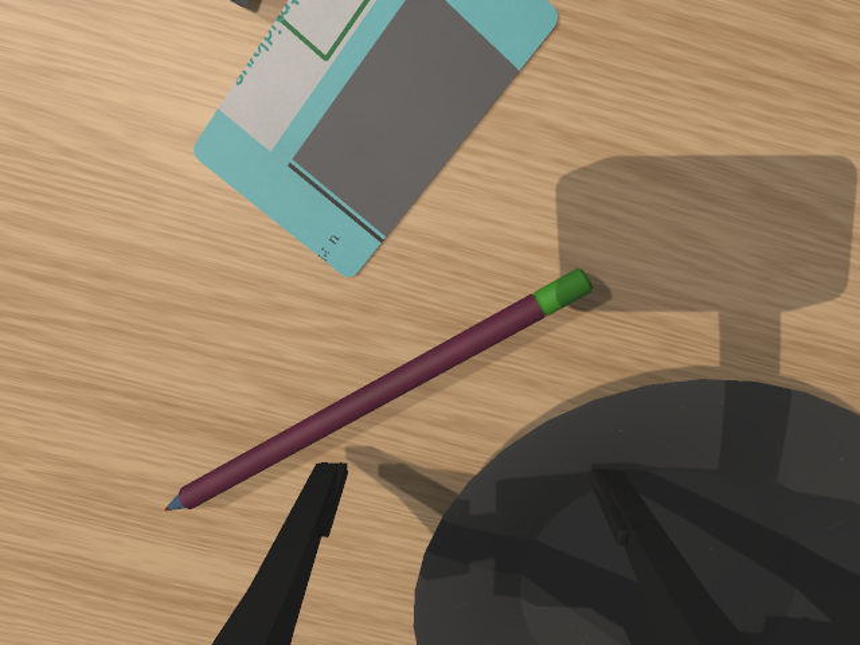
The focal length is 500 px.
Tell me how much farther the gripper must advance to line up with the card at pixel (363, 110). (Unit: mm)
17
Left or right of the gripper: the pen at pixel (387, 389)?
left
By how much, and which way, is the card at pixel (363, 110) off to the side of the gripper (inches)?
1.1 to the left
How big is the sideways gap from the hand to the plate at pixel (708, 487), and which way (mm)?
75 to the right
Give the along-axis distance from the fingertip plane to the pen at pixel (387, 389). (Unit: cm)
0.6
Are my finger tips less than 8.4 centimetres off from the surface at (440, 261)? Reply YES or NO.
YES
